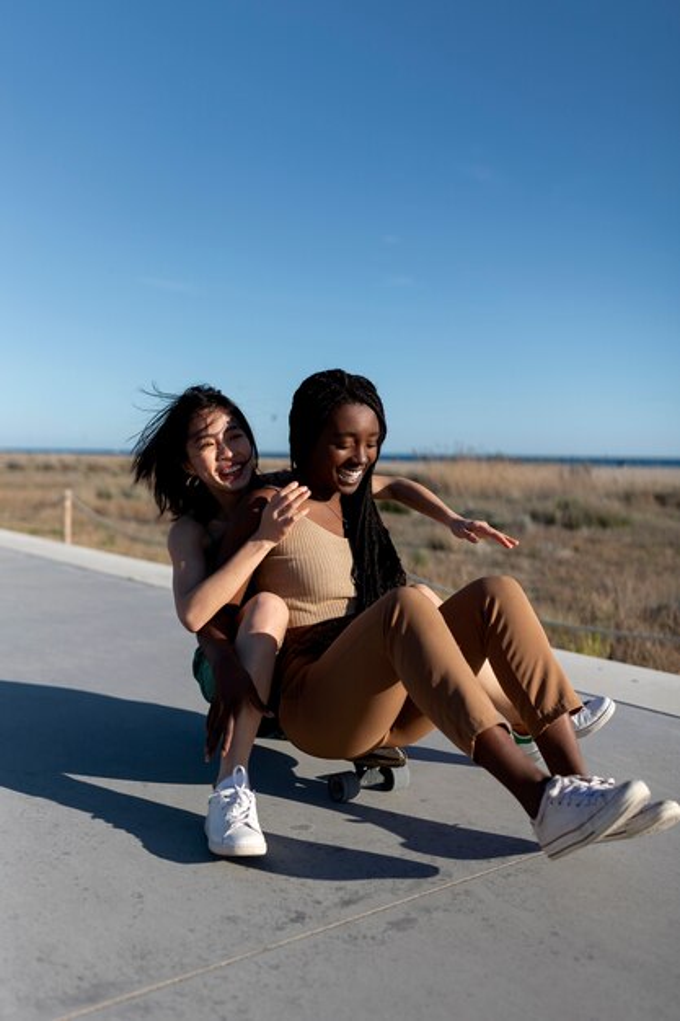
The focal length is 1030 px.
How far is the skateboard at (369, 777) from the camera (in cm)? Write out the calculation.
Opposite edges: (327, 786), (407, 765)
Real span: about 22.9 cm
Span in the image = sqrt((407 - 327)^2 + (786 - 765)^2) = 83 px
Distance from the camera = focal length * real span / span in the image = 1030 * 22.9 / 83 = 284.2 cm
